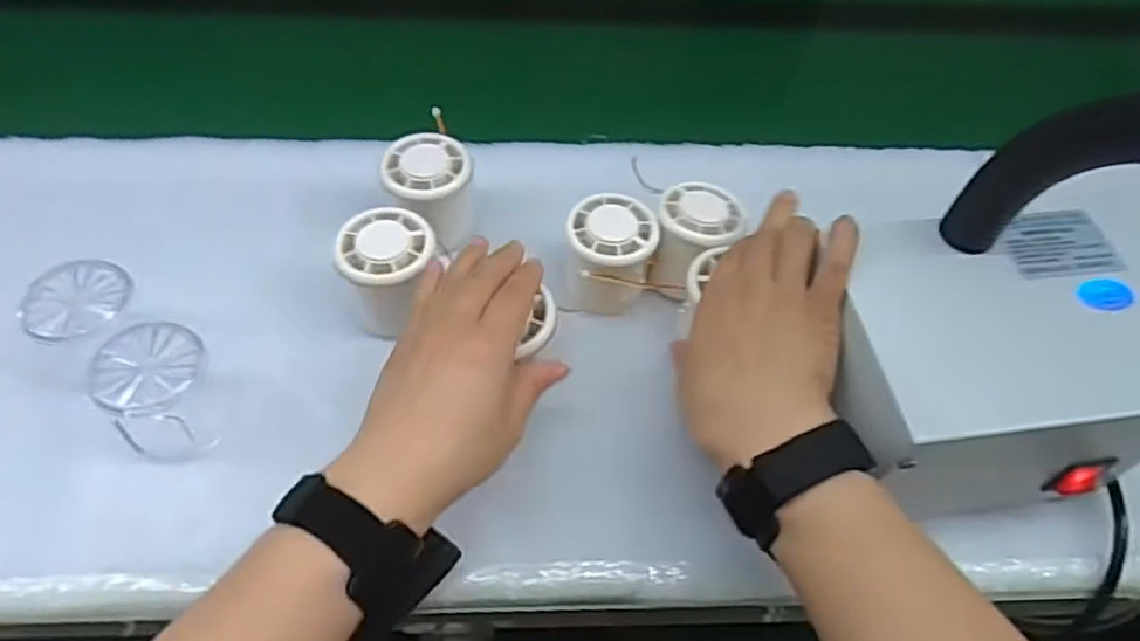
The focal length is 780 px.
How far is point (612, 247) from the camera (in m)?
0.46
